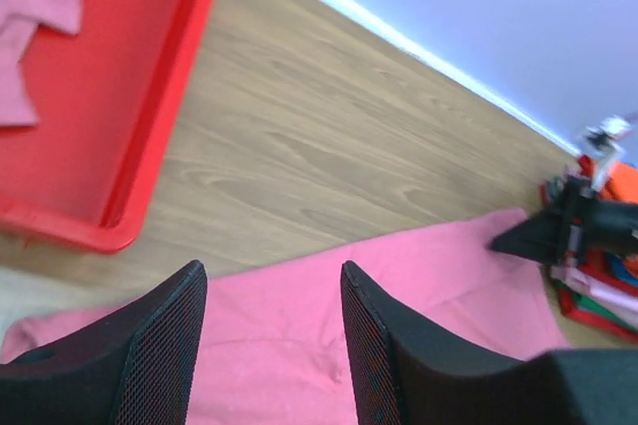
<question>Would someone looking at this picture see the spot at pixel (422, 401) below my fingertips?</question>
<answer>yes</answer>
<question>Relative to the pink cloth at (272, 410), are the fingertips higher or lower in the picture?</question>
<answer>higher</answer>
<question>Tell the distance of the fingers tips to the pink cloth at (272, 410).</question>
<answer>roughly 26 centimetres</answer>
